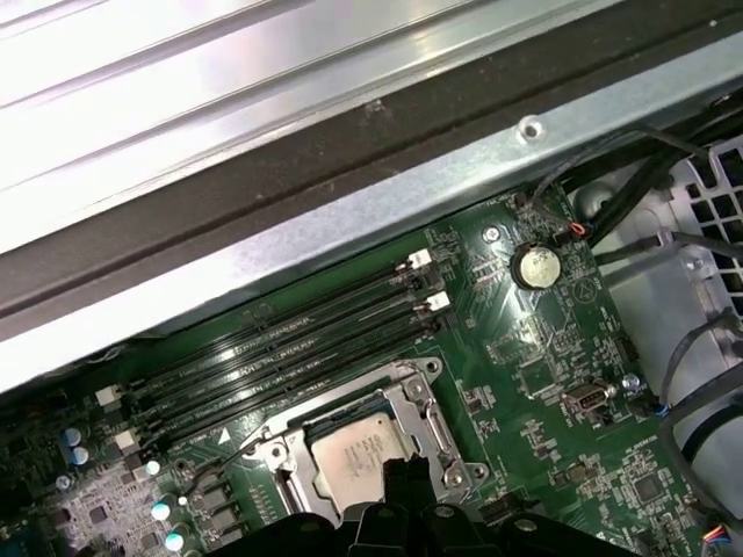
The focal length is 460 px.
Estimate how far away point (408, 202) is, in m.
0.072
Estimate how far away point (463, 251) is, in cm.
22.4
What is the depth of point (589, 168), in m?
0.244
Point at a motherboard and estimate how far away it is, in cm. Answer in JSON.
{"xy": [466, 345], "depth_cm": 22.2}
